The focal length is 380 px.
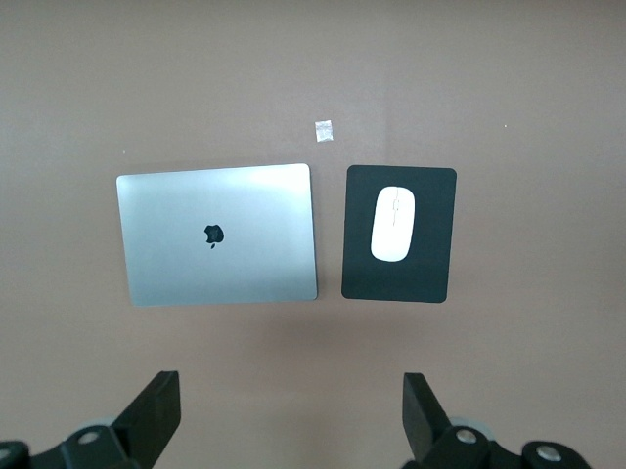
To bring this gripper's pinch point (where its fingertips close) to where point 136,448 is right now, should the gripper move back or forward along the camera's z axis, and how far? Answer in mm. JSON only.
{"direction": "back", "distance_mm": 48}

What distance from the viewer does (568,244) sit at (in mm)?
565

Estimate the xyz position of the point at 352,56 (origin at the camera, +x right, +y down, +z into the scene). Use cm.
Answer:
(5.3, -26.5, 54.7)

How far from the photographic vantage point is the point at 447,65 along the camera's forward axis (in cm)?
54.1

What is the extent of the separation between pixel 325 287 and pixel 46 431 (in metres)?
0.562

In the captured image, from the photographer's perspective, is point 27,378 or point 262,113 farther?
point 27,378

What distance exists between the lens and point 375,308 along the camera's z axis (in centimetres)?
59.7

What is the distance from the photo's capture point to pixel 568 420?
60.2 centimetres

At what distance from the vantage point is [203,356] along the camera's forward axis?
62.6 centimetres

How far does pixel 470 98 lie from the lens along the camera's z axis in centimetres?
54.5

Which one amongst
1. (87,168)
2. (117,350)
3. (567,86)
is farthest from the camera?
(117,350)

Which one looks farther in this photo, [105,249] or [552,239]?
[105,249]

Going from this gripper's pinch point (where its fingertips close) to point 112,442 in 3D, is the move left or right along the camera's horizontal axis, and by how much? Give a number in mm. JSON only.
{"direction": "left", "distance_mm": 46}

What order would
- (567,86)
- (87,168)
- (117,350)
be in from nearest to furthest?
(567,86) → (87,168) → (117,350)

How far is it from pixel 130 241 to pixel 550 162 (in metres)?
0.648

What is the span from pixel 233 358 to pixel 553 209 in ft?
1.799

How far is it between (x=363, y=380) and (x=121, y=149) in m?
0.532

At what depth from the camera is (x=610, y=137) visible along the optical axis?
54.0 cm

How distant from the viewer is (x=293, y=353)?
2.018 feet

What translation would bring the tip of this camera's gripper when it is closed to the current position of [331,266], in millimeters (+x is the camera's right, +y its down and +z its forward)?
(34, -19, 428)

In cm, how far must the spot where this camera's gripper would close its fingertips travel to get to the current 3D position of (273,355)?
47.5

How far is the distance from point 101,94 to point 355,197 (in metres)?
0.422

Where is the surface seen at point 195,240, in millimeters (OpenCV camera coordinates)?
(-188, 3, 588)

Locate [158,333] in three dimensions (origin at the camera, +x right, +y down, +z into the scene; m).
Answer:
(-0.260, 0.157, 0.625)

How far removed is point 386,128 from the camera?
1.833 feet

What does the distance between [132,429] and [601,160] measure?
25.98 inches

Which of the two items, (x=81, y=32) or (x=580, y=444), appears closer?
(x=81, y=32)
